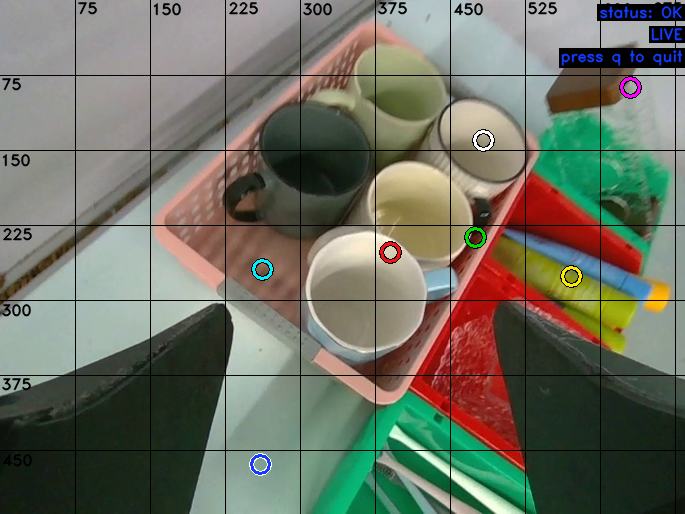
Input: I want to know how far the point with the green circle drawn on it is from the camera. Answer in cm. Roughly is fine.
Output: 39 cm.
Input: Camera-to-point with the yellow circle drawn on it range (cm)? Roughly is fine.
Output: 40 cm.
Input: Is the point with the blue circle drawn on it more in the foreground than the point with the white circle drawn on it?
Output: Yep.
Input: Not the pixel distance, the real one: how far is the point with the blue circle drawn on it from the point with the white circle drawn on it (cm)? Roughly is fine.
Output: 34 cm.
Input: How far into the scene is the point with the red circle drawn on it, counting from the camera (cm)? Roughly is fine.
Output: 33 cm.
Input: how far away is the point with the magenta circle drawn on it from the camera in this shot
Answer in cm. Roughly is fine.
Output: 38 cm.
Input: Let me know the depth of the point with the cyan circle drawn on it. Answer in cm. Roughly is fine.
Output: 41 cm.
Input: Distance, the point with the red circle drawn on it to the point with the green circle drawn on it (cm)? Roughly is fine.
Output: 11 cm.
